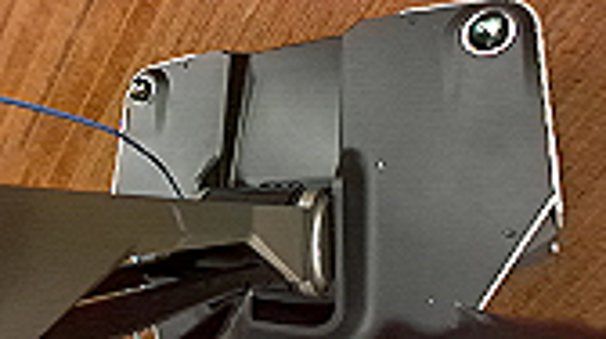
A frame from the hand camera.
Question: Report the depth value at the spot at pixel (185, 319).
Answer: roughly 18.3 inches

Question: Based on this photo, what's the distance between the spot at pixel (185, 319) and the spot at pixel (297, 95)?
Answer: roughly 14.6 inches

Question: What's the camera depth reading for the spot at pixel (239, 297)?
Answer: roughly 5.0 inches

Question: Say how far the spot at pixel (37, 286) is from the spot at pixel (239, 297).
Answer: roughly 3.4 inches

